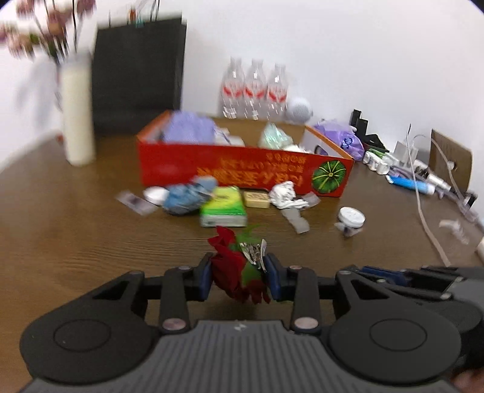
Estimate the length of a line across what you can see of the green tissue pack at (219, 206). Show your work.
Physical span ≈ 5.0 cm
Opposite edges: (202, 206), (245, 206)
Span in pixels = 245 - 202 = 43 px
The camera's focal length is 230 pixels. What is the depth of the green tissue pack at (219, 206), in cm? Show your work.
Distance from the camera = focal length × physical span / span in pixels = 230 × 5.0 / 43 = 26.7 cm
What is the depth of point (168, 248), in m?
0.22
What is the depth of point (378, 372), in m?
0.03
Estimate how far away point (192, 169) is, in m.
0.30
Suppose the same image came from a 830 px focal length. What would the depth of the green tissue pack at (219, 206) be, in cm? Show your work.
Distance from the camera = focal length × physical span / span in pixels = 830 × 5.0 / 43 = 96.5 cm
